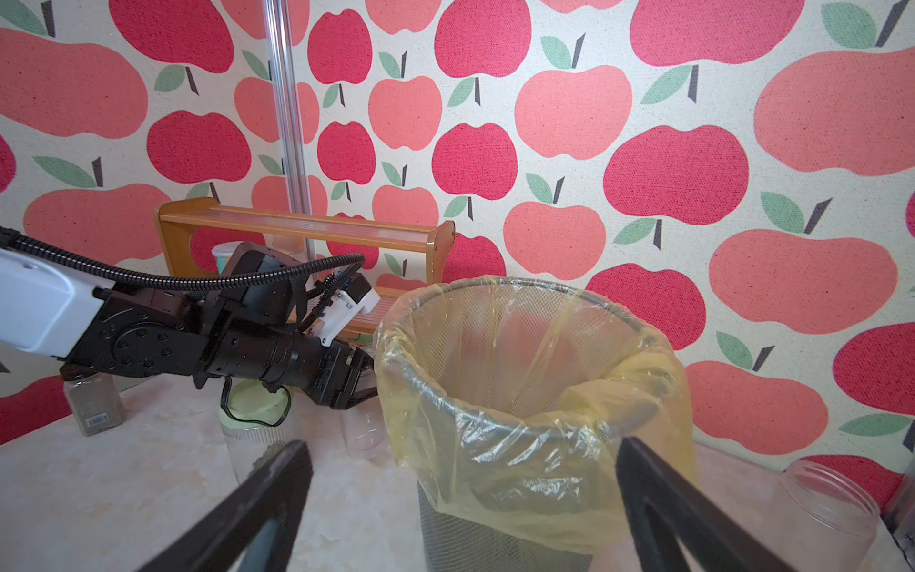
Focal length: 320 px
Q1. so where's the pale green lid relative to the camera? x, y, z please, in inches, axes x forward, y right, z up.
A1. (14.6, -9.4, -5.8)

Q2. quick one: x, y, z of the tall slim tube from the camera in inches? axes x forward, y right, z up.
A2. (10.2, 11.7, -6.8)

